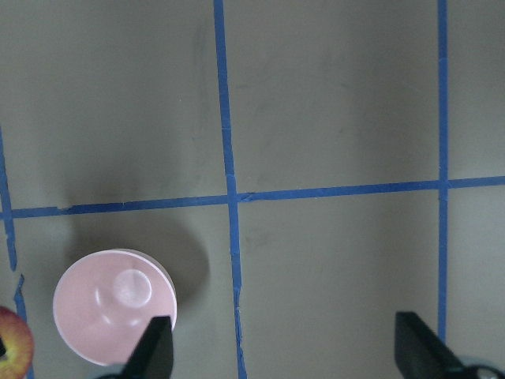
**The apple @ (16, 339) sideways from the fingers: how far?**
left by 22.2 centimeters

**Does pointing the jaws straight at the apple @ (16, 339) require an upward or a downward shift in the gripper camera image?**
down

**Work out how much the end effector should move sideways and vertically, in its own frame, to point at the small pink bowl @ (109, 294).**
left by 17.7 centimeters, down by 8.4 centimeters

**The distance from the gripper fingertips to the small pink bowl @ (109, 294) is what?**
31.0 centimeters

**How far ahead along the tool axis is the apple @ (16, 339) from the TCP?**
14.9 centimeters

